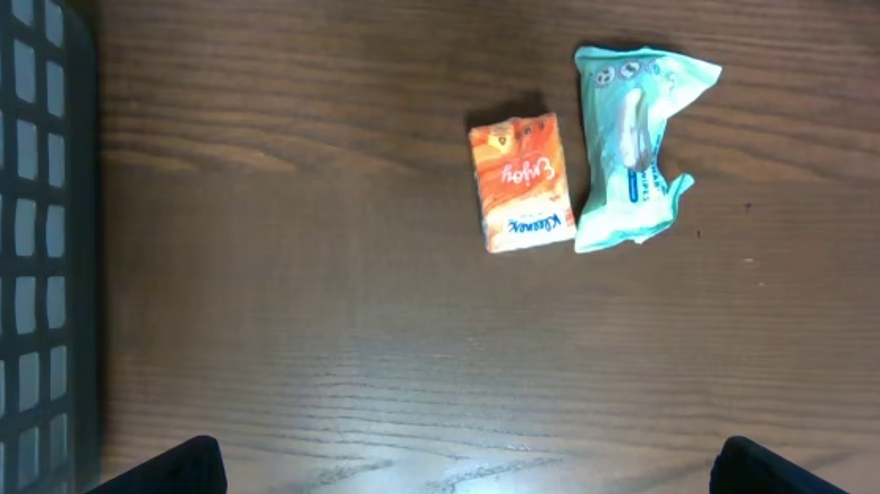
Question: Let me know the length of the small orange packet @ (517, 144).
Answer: about 7.5 cm

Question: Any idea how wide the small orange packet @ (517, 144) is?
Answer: about 4.8 cm

